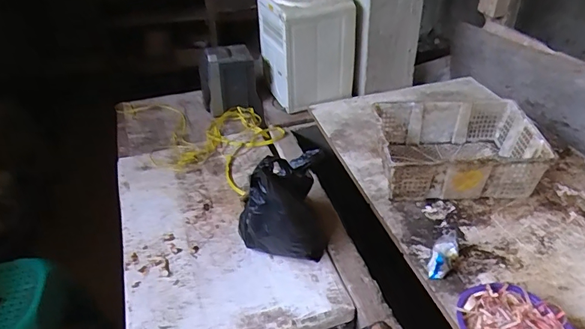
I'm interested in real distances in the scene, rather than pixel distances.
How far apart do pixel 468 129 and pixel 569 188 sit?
355 millimetres

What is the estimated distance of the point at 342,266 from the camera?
3.790 feet

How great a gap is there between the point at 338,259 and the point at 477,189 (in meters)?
0.47

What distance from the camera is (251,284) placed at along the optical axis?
3.650ft

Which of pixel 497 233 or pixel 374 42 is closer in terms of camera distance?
pixel 497 233

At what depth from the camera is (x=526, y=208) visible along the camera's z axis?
126.8 cm

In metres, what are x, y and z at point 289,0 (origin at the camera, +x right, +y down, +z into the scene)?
(-0.011, -0.656, 1.752)

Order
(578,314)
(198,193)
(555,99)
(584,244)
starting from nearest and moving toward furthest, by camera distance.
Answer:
(578,314) < (584,244) < (198,193) < (555,99)

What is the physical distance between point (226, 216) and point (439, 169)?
63.5cm

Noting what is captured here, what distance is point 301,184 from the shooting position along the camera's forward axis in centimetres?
124.2

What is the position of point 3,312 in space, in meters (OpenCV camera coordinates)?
(-0.773, 0.396, 1.168)

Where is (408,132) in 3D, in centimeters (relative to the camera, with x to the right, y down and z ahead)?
(40.1, -11.1, 151.6)

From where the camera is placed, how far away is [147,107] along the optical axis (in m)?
1.75

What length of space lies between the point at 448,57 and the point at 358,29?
70.8 cm

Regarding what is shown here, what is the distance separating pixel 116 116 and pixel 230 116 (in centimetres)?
45.7

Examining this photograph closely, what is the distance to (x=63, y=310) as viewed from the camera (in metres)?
1.41

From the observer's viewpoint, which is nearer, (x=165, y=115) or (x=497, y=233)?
(x=497, y=233)

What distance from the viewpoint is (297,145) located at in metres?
1.68

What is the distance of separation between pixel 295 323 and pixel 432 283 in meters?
0.35

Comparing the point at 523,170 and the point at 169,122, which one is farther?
the point at 169,122

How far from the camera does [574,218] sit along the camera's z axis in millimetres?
1243

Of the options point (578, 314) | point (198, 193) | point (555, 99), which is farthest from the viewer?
point (555, 99)

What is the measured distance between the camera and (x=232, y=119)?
1720 mm
